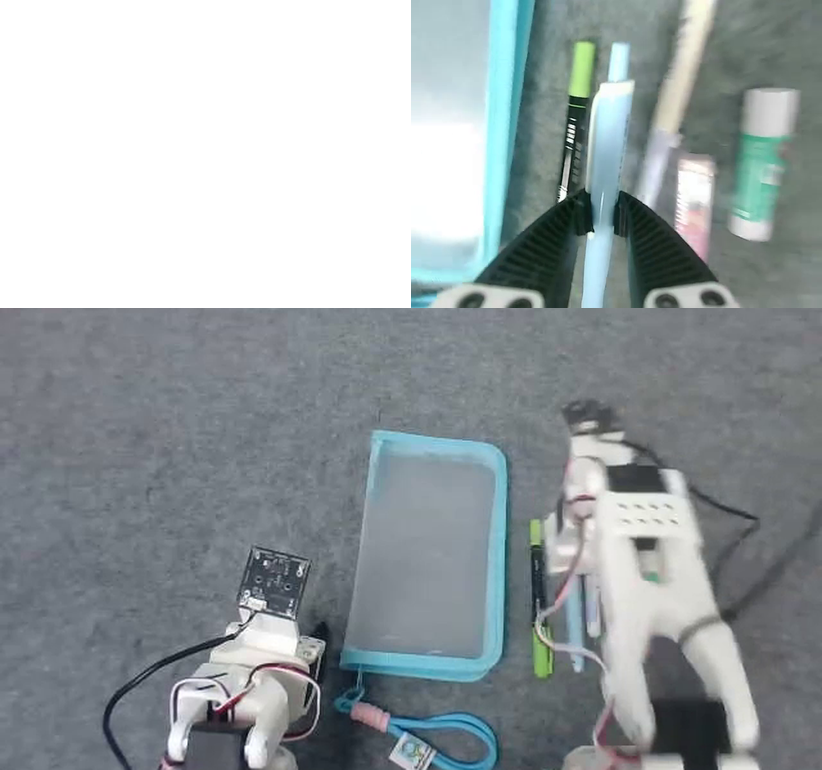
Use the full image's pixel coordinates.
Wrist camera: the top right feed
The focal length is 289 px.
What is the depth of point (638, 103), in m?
0.15
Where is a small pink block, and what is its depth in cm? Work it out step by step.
Pixel: (695, 193)
Opposite edges: (675, 205), (711, 208)
Apparent size = √((711 - 675)² + (208 - 205)²) = 36 px
Actual size ≈ 1.9 cm
Depth = focal length · actual size / apparent size = 289 · 1.9 / 36 = 15.3 cm
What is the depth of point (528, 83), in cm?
15.1
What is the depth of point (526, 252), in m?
0.09
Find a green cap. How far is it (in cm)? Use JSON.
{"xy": [579, 84], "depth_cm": 14.4}
